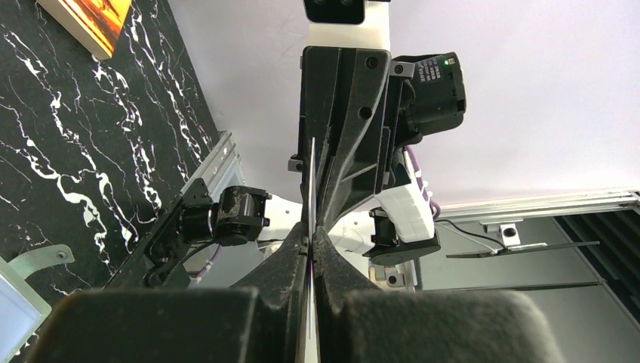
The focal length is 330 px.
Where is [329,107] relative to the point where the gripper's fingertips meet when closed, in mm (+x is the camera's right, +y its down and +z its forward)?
(12, -67, 59)

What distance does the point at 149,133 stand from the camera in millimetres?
499

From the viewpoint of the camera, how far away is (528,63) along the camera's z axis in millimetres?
620

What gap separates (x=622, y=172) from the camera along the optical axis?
2.423ft

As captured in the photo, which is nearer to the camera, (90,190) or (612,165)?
(90,190)

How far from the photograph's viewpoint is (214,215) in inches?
20.75

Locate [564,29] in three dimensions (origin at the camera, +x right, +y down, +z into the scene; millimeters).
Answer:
(452, -279, 582)

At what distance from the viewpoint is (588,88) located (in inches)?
25.05

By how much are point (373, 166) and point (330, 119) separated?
49mm

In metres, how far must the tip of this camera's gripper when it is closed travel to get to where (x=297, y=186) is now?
0.698

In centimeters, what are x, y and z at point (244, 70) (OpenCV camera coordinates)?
(-14.7, -23.8, 68.2)

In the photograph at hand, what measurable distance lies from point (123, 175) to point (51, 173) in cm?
9.9

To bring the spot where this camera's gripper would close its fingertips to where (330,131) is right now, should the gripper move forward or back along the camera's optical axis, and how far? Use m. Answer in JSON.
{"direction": "forward", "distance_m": 0.058}

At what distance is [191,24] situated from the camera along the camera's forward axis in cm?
62.8

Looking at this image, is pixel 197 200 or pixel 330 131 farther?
pixel 197 200

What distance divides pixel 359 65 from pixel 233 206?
1.145 ft

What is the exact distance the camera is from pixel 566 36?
1.924 feet

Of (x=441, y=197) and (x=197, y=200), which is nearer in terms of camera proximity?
(x=197, y=200)

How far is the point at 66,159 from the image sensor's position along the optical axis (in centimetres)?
35.5

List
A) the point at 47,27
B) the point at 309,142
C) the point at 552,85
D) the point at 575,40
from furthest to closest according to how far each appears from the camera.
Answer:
the point at 552,85, the point at 575,40, the point at 47,27, the point at 309,142

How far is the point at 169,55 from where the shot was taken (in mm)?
576

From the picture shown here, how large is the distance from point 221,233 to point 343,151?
0.365 meters

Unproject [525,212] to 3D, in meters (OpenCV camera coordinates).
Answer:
(0.516, 0.069, 0.788)

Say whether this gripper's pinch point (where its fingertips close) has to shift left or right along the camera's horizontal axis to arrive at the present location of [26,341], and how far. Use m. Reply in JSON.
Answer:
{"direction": "left", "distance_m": 0.026}

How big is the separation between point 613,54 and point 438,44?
0.318m

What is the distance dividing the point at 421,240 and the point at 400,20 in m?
0.400

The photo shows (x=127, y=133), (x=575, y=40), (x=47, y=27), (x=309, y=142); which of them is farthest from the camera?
(x=575, y=40)
